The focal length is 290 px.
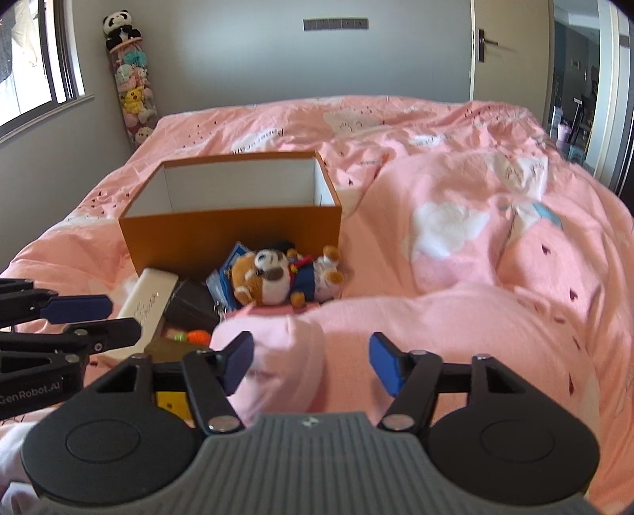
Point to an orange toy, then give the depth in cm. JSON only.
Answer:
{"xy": [198, 337], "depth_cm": 30.2}

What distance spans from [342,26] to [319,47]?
0.231 meters

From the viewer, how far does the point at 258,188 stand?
0.558m

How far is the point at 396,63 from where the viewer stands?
166.1 centimetres

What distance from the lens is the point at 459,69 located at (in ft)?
5.266

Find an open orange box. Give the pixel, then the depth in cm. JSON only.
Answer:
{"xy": [230, 238], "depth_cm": 36.8}

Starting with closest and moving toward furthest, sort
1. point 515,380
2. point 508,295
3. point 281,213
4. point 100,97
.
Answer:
point 515,380, point 508,295, point 281,213, point 100,97

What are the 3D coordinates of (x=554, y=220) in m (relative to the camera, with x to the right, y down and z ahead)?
(0.332, -0.066, 0.306)

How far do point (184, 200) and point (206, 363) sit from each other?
1.778ft

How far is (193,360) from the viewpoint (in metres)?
0.087

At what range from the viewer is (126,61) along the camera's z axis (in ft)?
4.616

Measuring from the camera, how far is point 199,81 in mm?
1742

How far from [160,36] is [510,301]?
98.48 inches

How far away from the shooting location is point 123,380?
0.223ft

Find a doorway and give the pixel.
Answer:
[575, 79]

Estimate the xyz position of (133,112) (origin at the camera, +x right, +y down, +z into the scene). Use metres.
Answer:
(-1.321, -1.142, 1.659)

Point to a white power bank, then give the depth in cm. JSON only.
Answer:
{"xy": [149, 305], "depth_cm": 33.0}

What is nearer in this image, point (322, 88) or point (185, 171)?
point (185, 171)

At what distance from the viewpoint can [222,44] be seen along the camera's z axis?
5.159ft

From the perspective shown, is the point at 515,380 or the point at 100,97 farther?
the point at 100,97

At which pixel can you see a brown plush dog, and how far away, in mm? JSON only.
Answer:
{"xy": [274, 277], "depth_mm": 299}

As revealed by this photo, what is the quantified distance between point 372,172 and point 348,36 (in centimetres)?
167.1

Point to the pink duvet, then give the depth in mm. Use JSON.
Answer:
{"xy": [456, 277], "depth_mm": 331}
